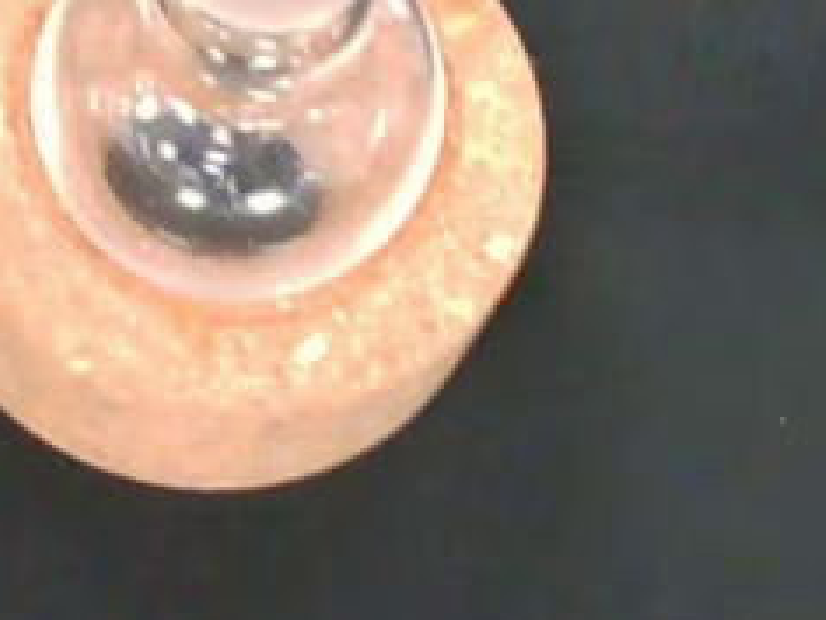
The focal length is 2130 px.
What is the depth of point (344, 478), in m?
0.27
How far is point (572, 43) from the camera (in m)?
0.31
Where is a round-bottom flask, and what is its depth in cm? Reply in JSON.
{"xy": [239, 78], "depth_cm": 23.1}
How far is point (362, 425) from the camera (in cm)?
25.6
